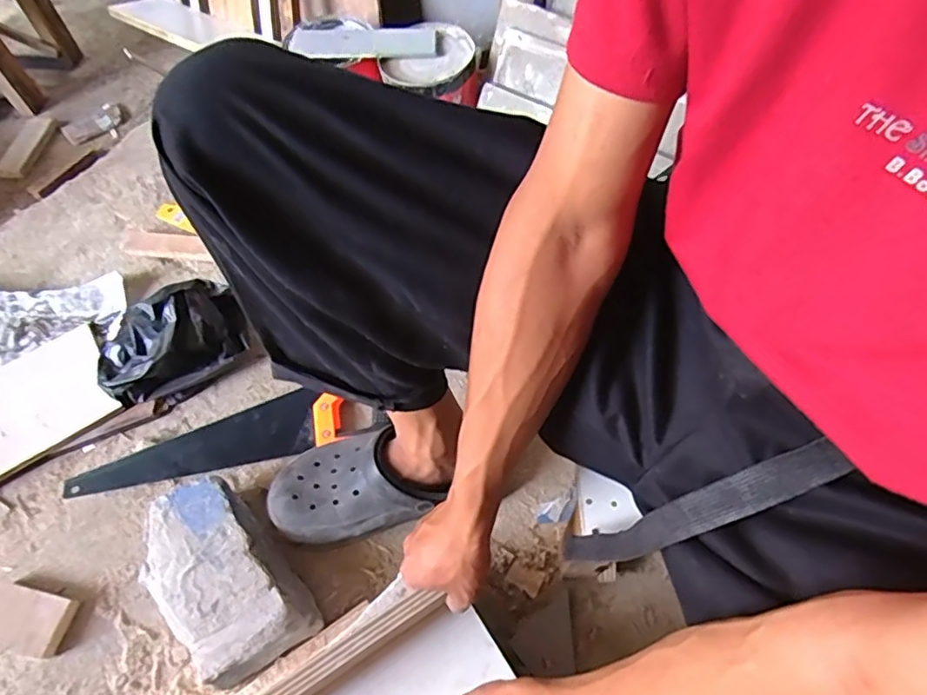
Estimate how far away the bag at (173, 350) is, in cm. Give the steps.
Endpoints: (98, 382), (241, 310)
Real size ≈ 21.7 cm
Size in pixels = sqrt((241 - 98)^2 + (382 - 310)^2) = 160 px
Focal length ≈ 590 px
Distance from the camera = focal length * real size / size in pixels = 590 * 21.7 / 160 = 80.0 cm
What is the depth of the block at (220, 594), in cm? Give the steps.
Endpoints: (167, 492), (272, 661)
Real size ≈ 21.8 cm
Size in pixels = sqrt((272 - 167)^2 + (661 - 492)^2) = 199 px
Distance from the camera = focal length * real size / size in pixels = 590 * 21.8 / 199 = 64.6 cm
